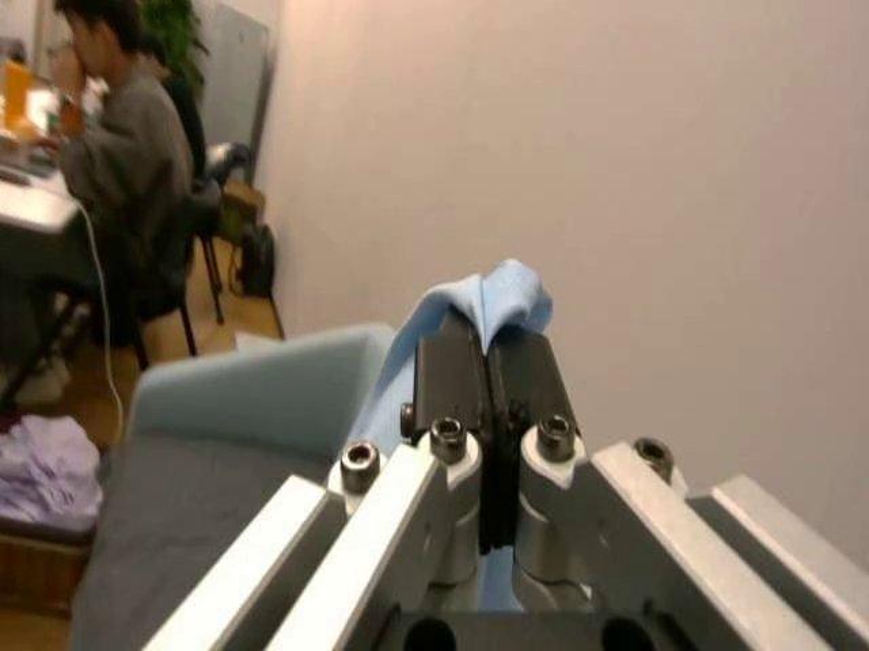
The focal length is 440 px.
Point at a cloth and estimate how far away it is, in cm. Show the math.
Location: (49, 461)
Edges: (50, 419), (50, 525)
Size in the image = 525 − 419 = 106 px
Real size ≈ 25.2 cm
Depth = focal length × real size ÷ size in the image = 440 × 25.2 ÷ 106 = 104.6 cm
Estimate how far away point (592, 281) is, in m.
0.901
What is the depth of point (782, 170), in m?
0.637
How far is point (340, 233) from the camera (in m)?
2.172
